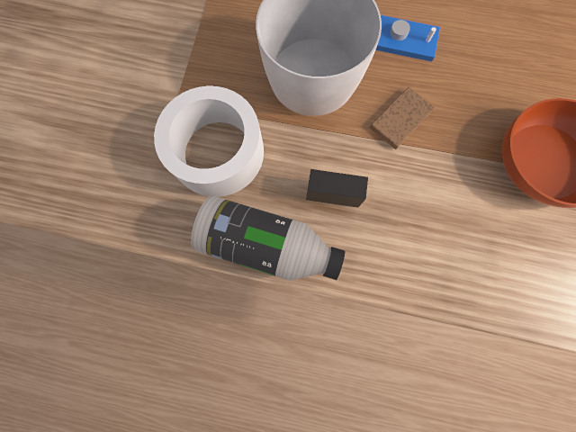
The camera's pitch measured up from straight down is 12 degrees.
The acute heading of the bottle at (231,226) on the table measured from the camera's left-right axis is 17 degrees.
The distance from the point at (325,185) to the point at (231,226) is 4.0 inches.
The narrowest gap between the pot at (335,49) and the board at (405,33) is 1.1 inches.
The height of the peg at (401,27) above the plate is 0.3 inches.
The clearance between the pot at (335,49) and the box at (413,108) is 1.5 inches.
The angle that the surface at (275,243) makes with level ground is 3 degrees.
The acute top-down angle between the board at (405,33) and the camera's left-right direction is 14 degrees.
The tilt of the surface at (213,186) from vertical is 1 degree.
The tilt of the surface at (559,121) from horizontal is 47 degrees.
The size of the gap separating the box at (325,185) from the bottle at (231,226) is 1.2 inches.
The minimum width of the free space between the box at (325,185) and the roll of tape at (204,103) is 2.2 inches.
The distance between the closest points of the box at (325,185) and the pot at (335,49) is 2.9 inches.
